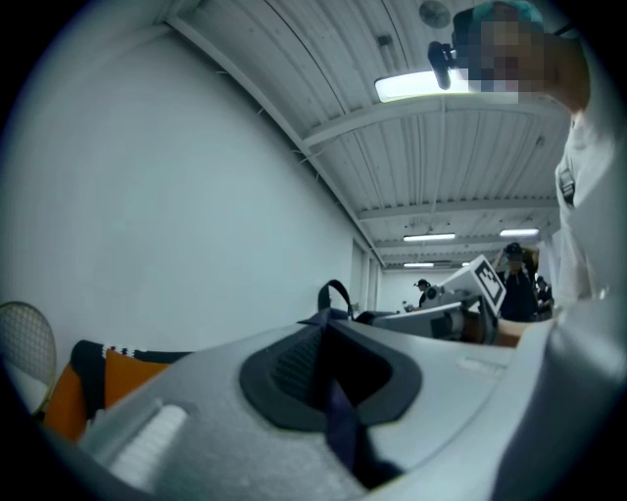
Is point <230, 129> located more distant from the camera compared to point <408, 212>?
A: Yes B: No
B
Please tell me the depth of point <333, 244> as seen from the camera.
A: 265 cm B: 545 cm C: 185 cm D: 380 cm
A
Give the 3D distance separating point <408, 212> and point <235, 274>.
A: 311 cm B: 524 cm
A
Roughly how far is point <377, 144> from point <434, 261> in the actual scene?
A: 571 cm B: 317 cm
A
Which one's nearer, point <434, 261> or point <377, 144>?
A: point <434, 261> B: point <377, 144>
B
